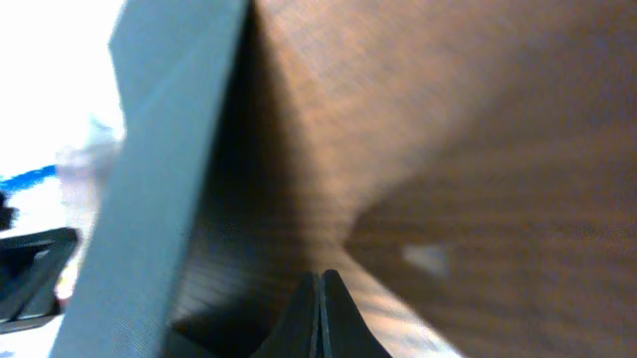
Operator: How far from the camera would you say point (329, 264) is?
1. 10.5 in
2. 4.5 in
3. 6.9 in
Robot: 2
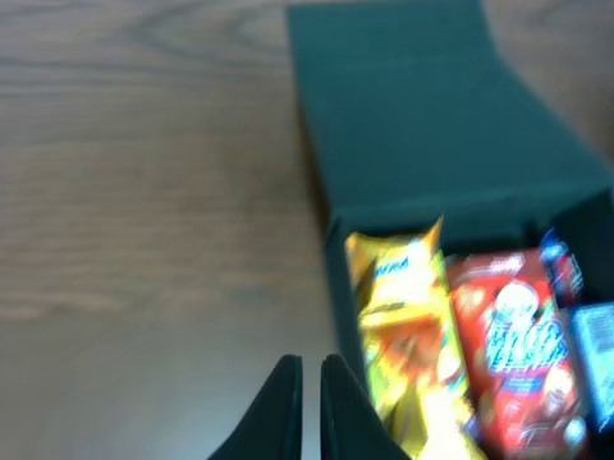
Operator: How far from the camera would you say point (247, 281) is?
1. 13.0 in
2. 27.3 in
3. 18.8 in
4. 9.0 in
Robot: 1
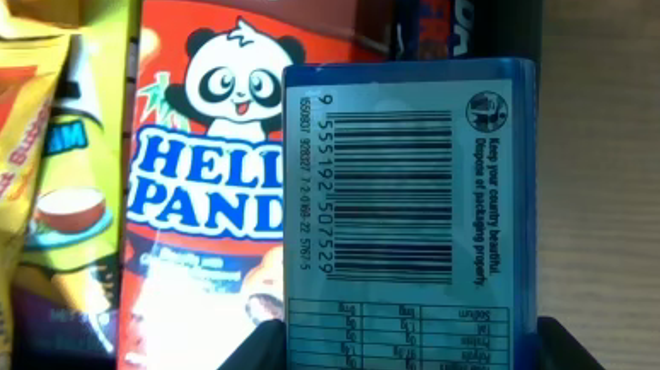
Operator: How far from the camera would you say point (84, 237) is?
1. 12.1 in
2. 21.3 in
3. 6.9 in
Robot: 3
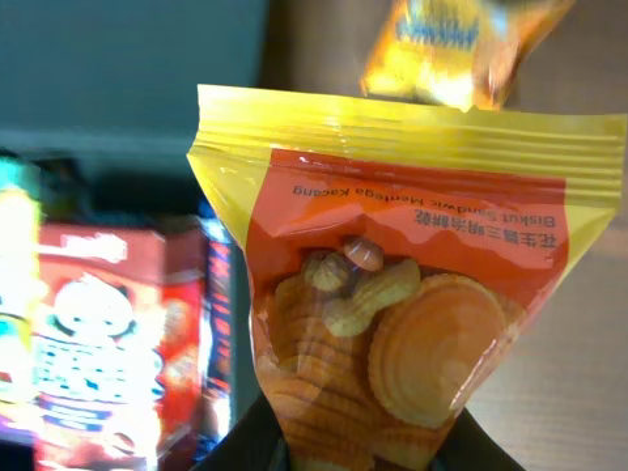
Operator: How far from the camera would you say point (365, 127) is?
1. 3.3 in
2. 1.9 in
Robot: 1
